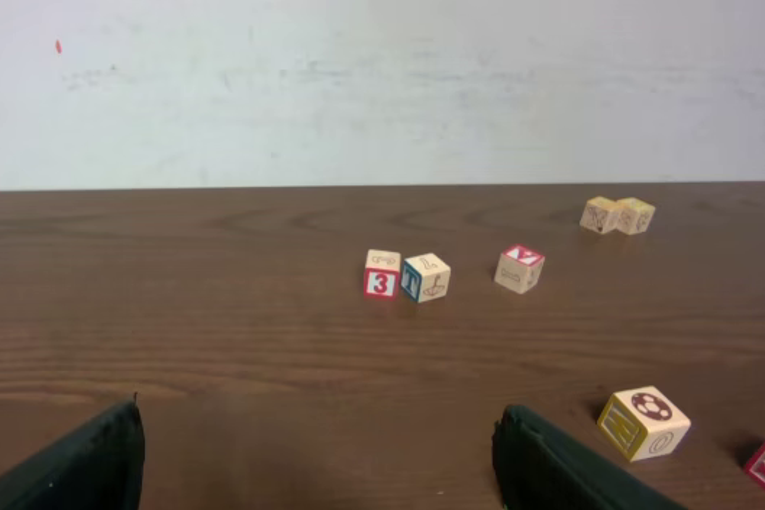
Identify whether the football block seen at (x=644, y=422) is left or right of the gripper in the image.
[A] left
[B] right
[B] right
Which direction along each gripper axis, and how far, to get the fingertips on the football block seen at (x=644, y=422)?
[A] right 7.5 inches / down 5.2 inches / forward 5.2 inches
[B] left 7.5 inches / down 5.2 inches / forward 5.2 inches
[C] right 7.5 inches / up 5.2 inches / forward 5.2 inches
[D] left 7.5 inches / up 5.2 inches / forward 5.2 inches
[A] right 7.5 inches / down 5.2 inches / forward 5.2 inches
